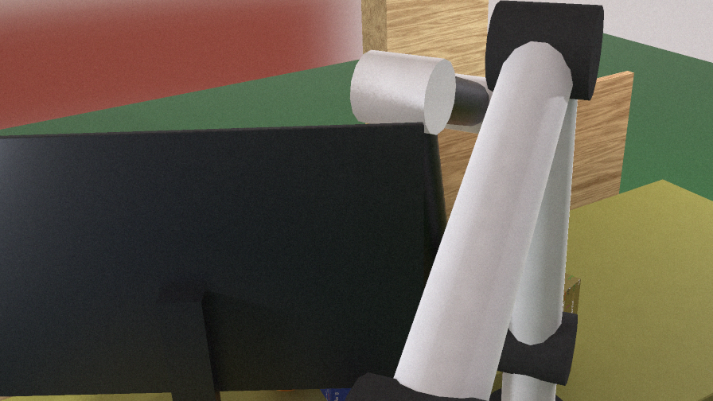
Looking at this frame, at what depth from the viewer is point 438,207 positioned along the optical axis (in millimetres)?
1002

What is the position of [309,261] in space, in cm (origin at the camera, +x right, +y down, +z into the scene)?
(-5.5, 7.2, 92.7)

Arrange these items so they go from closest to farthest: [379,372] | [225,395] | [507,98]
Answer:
[507,98] < [379,372] < [225,395]

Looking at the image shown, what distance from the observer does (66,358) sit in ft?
3.26

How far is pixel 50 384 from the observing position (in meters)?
1.01

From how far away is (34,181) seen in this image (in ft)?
2.90

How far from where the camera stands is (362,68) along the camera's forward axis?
35.59 inches

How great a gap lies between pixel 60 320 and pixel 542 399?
24.75 inches

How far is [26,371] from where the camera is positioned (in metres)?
1.00

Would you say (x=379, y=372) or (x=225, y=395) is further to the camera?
(x=225, y=395)

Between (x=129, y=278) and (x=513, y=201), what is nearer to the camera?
(x=513, y=201)

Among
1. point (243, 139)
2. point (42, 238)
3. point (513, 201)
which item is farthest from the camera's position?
point (42, 238)

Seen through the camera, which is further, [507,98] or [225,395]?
[225,395]

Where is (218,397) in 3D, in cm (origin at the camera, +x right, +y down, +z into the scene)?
(-17.8, 25.4, 100.4)

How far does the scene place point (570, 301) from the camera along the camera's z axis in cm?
113.3

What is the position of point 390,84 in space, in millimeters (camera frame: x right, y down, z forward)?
(38, -131, 883)

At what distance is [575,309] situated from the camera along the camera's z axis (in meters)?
1.16

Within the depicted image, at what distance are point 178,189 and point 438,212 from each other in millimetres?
331

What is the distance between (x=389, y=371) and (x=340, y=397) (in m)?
0.19

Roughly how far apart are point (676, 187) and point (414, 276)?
3.544 ft

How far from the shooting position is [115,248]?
92.1 cm

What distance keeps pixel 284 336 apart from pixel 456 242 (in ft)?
1.36

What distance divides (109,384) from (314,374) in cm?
26.8
